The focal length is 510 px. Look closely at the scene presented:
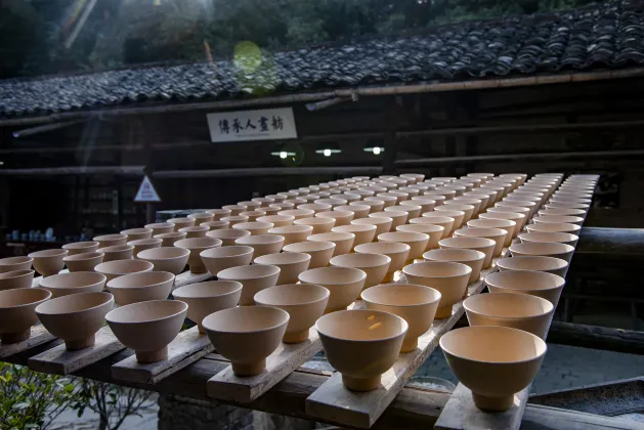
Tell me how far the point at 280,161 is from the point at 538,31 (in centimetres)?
488

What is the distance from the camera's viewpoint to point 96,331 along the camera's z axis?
4.78 ft

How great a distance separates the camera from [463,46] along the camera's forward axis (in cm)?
731

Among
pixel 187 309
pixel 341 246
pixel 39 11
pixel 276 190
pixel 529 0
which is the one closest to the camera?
pixel 187 309

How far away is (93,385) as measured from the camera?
4.28 meters

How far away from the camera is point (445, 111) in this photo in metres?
7.42

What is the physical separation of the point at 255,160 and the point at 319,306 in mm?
8782

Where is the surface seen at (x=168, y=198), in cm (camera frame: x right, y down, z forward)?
(-341, -38, 1129)

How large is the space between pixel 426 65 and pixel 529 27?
2.93m

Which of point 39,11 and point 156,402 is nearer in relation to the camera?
point 156,402

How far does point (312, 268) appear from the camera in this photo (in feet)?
6.23

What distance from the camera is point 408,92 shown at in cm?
589

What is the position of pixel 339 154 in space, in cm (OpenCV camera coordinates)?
(32, -112, 934)

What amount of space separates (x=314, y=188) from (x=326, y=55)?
4.82 meters

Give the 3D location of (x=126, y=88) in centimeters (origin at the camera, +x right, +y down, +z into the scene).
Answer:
(-356, -230, 924)

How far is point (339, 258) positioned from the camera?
1990 millimetres

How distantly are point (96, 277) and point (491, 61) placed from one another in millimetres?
5336

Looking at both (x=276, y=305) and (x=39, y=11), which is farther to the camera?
(x=39, y=11)

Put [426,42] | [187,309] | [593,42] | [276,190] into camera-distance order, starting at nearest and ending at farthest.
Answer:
[187,309], [593,42], [426,42], [276,190]

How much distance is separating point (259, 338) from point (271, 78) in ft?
20.6

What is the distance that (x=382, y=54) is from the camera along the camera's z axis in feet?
26.1

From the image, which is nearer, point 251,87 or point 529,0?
point 251,87

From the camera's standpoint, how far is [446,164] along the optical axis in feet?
23.1
